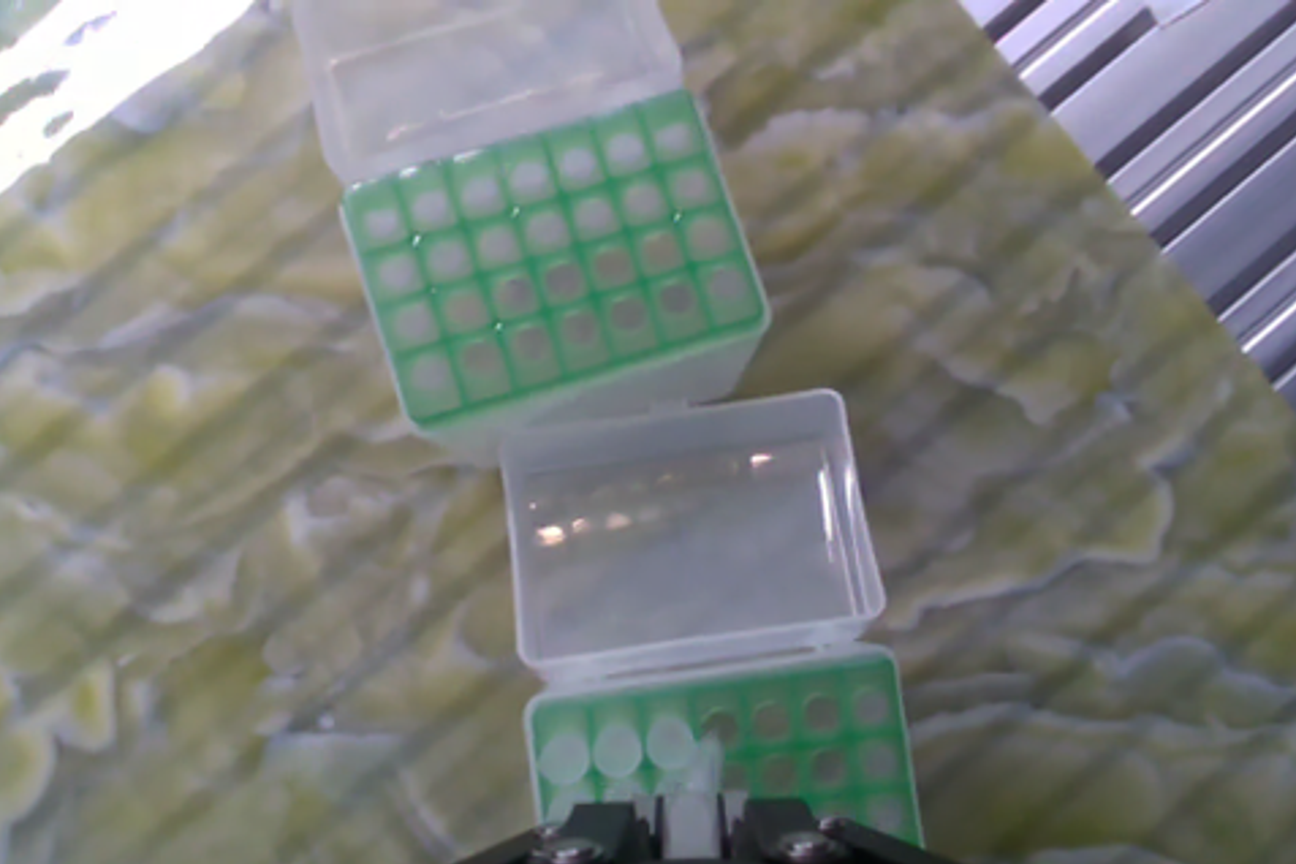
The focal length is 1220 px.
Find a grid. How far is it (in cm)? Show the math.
Pixel: (550, 248)
Endpoints: (375, 314), (729, 205)
Size in pixels = √((729 - 375)² + (314 - 205)²) = 370 px
Physical size ≈ 12.1 cm
Distance from the camera = focal length × physical size / size in pixels = 1220 × 12.1 / 370 = 39.9 cm
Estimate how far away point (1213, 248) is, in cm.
56.0
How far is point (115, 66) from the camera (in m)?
0.530
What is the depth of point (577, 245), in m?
0.404
